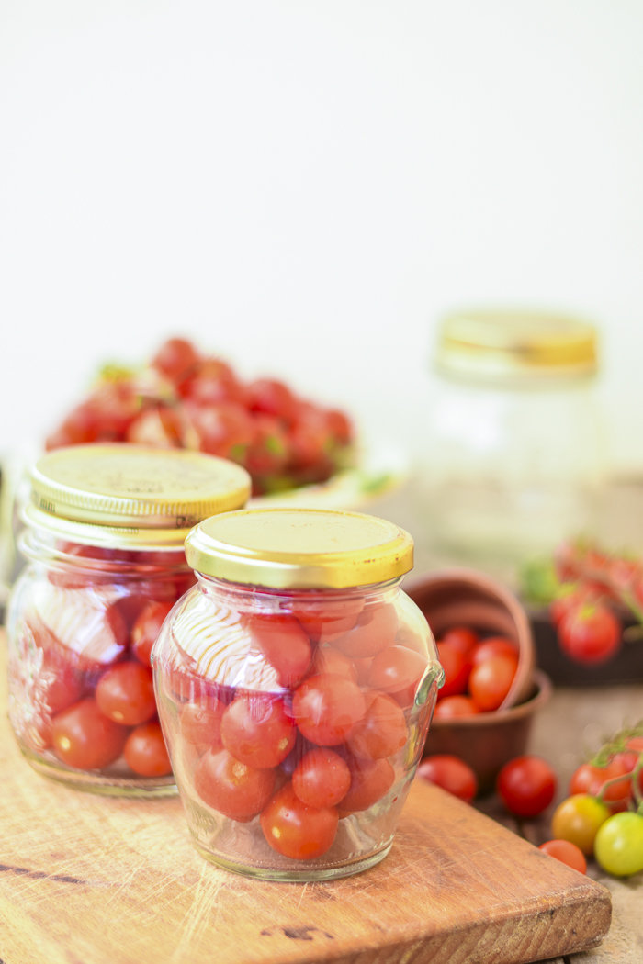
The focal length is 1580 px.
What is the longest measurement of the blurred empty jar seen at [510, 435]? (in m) 0.134
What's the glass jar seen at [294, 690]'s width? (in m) 0.088
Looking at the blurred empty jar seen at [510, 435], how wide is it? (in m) 0.095
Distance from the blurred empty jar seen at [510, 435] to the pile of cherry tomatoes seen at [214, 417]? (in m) 0.215
